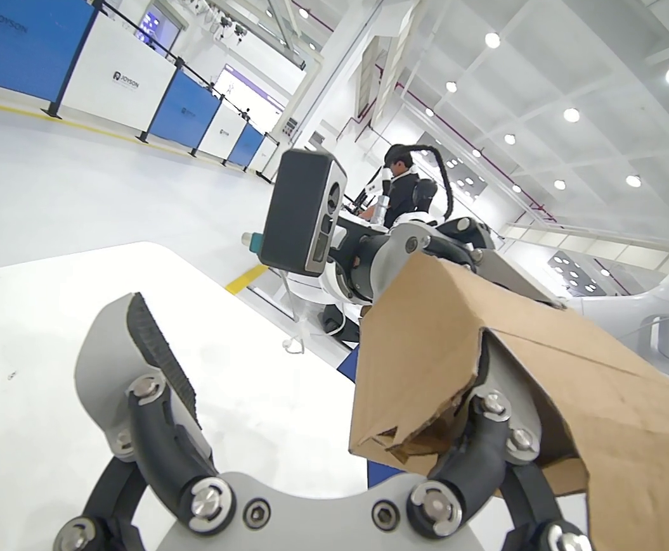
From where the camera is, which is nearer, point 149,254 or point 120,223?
point 149,254

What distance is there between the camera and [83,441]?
0.834 feet

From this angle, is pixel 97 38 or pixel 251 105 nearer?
pixel 97 38

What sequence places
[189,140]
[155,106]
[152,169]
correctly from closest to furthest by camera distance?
[152,169] < [155,106] < [189,140]

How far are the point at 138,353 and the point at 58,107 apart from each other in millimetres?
4018

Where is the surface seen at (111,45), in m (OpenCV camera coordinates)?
(-2.131, -2.216, 2.812)

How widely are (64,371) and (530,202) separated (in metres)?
8.44

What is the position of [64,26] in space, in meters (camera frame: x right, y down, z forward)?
(-2.224, -2.085, 2.339)

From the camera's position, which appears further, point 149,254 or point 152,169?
point 152,169

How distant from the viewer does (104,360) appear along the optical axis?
0.252ft

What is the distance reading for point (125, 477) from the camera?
71 millimetres

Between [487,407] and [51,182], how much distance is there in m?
2.65

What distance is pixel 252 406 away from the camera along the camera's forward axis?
1.438ft

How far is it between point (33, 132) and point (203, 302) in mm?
2910

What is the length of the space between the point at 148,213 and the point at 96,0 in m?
1.94

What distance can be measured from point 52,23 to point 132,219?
179.9cm

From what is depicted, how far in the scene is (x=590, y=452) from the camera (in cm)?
7.4

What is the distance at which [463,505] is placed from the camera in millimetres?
59

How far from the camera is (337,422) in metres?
0.53

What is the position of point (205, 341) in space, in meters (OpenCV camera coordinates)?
(-0.219, 0.110, 0.495)

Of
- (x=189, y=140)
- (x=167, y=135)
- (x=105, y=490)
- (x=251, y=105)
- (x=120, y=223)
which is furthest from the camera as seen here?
(x=251, y=105)

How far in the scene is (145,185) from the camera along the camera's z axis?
110.99 inches

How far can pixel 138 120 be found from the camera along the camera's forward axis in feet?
12.06
